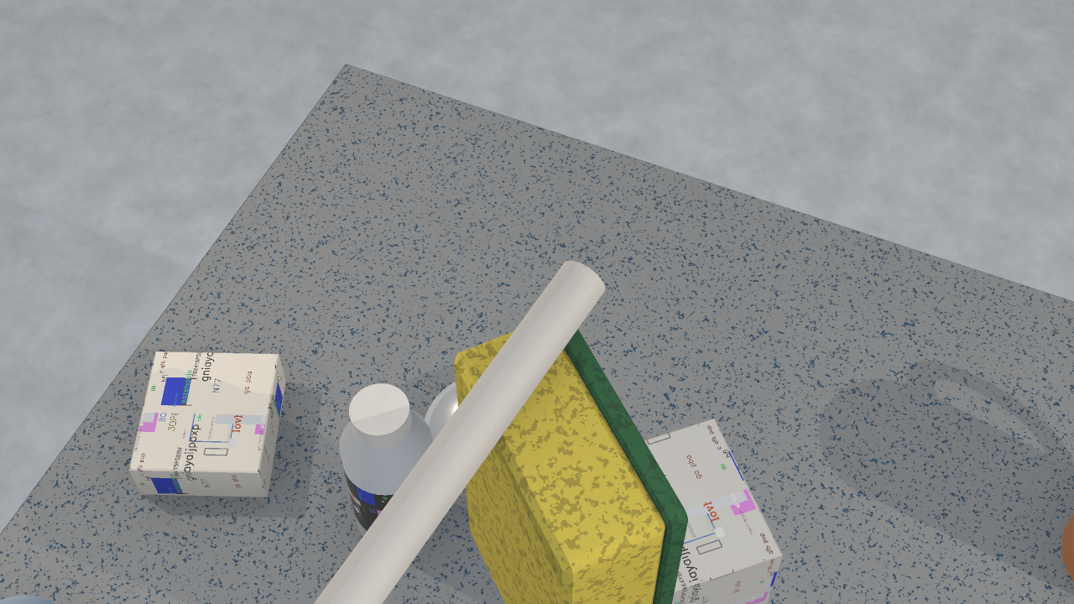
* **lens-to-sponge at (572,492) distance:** 350 mm
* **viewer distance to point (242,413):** 779 mm
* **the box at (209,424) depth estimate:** 775 mm
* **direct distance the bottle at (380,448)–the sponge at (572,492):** 349 mm
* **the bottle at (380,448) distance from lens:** 687 mm
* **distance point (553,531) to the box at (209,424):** 471 mm
